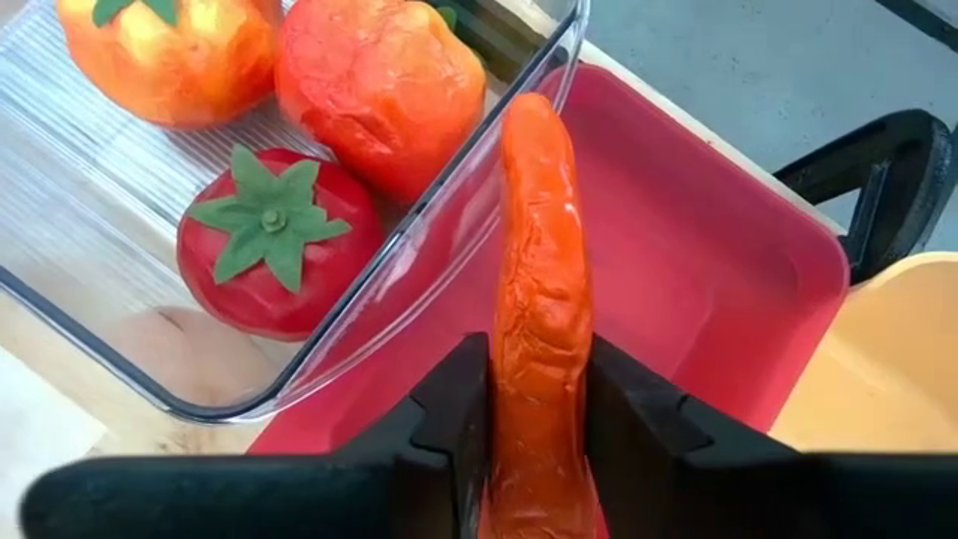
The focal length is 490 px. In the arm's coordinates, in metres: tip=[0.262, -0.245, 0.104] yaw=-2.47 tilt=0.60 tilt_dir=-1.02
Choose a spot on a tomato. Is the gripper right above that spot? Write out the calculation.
Tomato: pixel (270, 238)
Spot straight below the gripper: (531, 353)
Offset right in the picture ~ -0.074 m
Offset up in the picture ~ 0.037 m
Picture right, in the arm's axes = (cos(yaw), sin(yaw)) = (cos(-2.47), sin(-2.47)) = (-0.783, -0.622)
Picture up, in the arm's axes = (-sin(yaw), cos(yaw)) = (0.622, -0.783)
Move = offset right * picture right + offset up * picture up = -0.074 * (-0.783, -0.622) + 0.037 * (0.622, -0.783) = (0.081, 0.017) m
New position = tip + move = (0.262, -0.245) + (0.081, 0.017) = (0.343, -0.228) m
Distance to move = sqrt(0.081**2 + 0.017**2) = 0.083 m
Lined up (within 0.02 m)? 0.083 >= 0.02, so no
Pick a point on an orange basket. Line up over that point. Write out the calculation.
Orange basket: pixel (898, 373)
Spot straight below the gripper: (531, 353)
Offset right in the picture ~ 0.183 m
Offset up in the picture ~ -0.001 m
Picture right, in the arm's axes = (cos(yaw), sin(yaw)) = (cos(-2.47), sin(-2.47)) = (-0.783, -0.622)
Picture up, in the arm's axes = (-sin(yaw), cos(yaw)) = (0.622, -0.783)
Move = offset right * picture right + offset up * picture up = 0.183 * (-0.783, -0.622) + (-0.001) * (0.622, -0.783) = (-0.144, -0.113) m
New position = tip + move = (0.262, -0.245) + (-0.144, -0.113) = (0.118, -0.358) m
Distance to move = sqrt((-0.144)**2 + (-0.113)**2) = 0.183 m
Lined up already (within 0.02 m)? 0.183 >= 0.02, so no
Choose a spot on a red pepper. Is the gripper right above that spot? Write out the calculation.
Red pepper: pixel (380, 83)
Spot straight below the gripper: (531, 353)
Offset right in the picture ~ -0.041 m
Offset up in the picture ~ 0.086 m
Picture right, in the arm's axes = (cos(yaw), sin(yaw)) = (cos(-2.47), sin(-2.47)) = (-0.783, -0.622)
Picture up, in the arm's axes = (-sin(yaw), cos(yaw)) = (0.622, -0.783)
Move = offset right * picture right + offset up * picture up = -0.041 * (-0.783, -0.622) + 0.086 * (0.622, -0.783) = (0.086, -0.042) m
New position = tip + move = (0.262, -0.245) + (0.086, -0.042) = (0.348, -0.287) m
Distance to move = sqrt(0.086**2 + (-0.042)**2) = 0.096 m
Lined up (within 0.02 m)? 0.096 >= 0.02, so no
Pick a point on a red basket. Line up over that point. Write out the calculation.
Red basket: pixel (704, 285)
Spot straight below the gripper: (531, 353)
Offset right in the picture ~ 0.100 m
Offset up in the picture ~ 0.038 m
Picture right, in the arm's axes = (cos(yaw), sin(yaw)) = (cos(-2.47), sin(-2.47)) = (-0.783, -0.622)
Picture up, in the arm's axes = (-sin(yaw), cos(yaw)) = (0.622, -0.783)
Move = offset right * picture right + offset up * picture up = 0.100 * (-0.783, -0.622) + 0.038 * (0.622, -0.783) = (-0.055, -0.092) m
New position = tip + move = (0.262, -0.245) + (-0.055, -0.092) = (0.207, -0.337) m
Distance to move = sqrt((-0.055)**2 + (-0.092)**2) = 0.107 m
Lined up already (within 0.02 m)? 0.107 >= 0.02, so no
